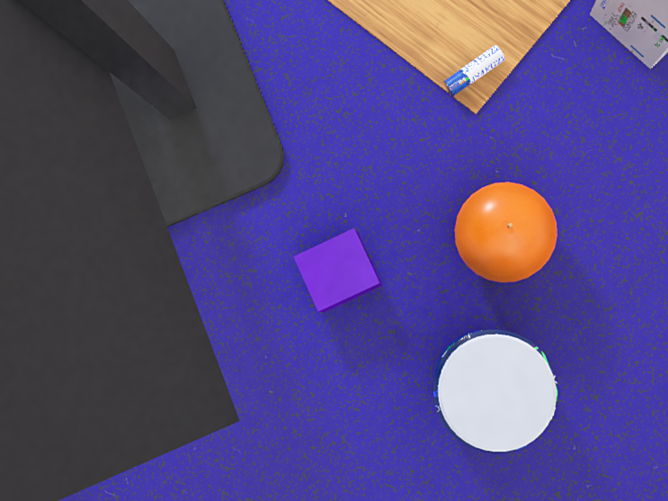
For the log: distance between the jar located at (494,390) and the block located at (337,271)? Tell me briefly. Roughly 0.166 m.
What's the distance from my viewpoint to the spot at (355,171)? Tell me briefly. I'd estimate 0.678 m.
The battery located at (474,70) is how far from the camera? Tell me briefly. It's roughly 0.657 m from the lens.
